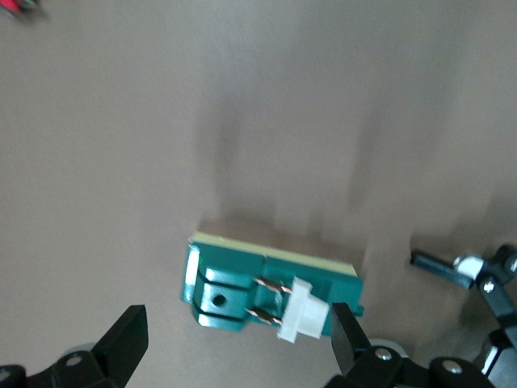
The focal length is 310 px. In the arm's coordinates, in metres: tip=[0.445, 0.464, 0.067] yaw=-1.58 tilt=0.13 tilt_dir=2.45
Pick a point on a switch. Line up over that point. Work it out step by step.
Switch: pixel (266, 292)
Going straight down, the gripper lands at: (245, 287)
Gap right in the image ~ 0.012 m
Gap up in the image ~ -0.009 m
Image right, in the arm's axes = (cos(yaw), sin(yaw)) = (cos(-1.58), sin(-1.58)) = (-0.009, -1.000)
Image up, in the arm's axes = (-sin(yaw), cos(yaw)) = (1.000, -0.009)
Move = gap right * image right + gap up * image up = 0.012 * (-0.009, -1.000) + (-0.009) * (1.000, -0.009) = (-0.009, -0.012) m
New position = tip + move = (0.445, 0.464) + (-0.009, -0.012) = (0.436, 0.452) m
Distance to move = sqrt((-0.009)**2 + (-0.012)**2) = 0.015 m
Lined up to begin with (within 0.02 m)? 0.015 < 0.02, so yes
